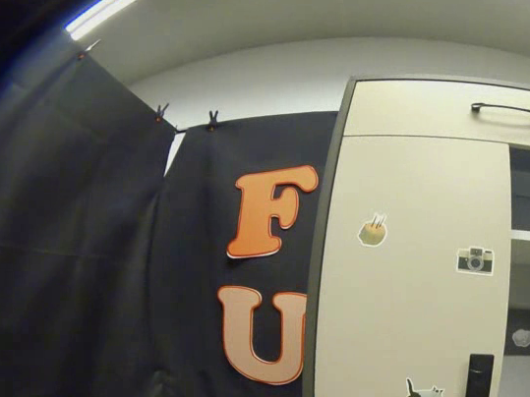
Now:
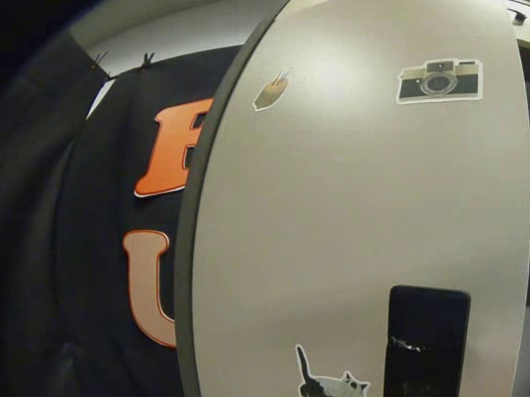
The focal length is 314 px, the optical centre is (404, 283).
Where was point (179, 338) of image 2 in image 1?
[305, 382]
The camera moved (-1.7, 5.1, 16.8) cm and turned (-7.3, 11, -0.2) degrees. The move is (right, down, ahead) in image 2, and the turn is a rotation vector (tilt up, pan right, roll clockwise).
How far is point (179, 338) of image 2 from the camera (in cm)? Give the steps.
Match in image 1: (305, 382)
Lens distortion: too large to triangulate
Depth ≈ 22.6 cm
